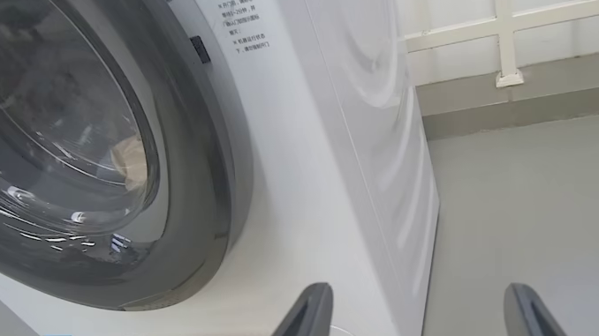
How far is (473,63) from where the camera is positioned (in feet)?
3.817

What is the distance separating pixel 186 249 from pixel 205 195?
0.254ft

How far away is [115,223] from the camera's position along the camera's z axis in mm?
543

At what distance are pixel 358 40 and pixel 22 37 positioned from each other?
0.329m

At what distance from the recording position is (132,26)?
34.4cm

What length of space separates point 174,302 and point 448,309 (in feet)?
1.261

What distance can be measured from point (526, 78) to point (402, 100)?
651 mm

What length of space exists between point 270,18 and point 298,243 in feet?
0.738

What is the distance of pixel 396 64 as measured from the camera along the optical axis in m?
0.646

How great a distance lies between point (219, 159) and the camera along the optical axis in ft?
1.273

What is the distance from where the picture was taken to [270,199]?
0.450 meters

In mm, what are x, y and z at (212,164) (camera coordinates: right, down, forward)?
(-70, -2, 391)

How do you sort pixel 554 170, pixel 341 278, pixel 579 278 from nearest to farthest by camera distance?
1. pixel 341 278
2. pixel 579 278
3. pixel 554 170

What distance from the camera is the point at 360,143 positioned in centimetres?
46.3

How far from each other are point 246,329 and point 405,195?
28.3 cm

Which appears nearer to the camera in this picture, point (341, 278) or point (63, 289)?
point (341, 278)

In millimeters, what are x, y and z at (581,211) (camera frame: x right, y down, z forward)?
(504, 72, 690)

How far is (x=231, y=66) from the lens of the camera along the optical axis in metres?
0.391

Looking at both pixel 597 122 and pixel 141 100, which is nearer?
pixel 141 100

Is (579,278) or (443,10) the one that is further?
(443,10)

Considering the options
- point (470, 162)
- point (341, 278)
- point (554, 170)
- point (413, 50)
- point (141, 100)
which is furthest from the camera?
point (413, 50)

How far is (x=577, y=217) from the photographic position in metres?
0.678

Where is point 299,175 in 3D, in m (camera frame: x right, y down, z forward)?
(0.001, 0.007, 0.424)
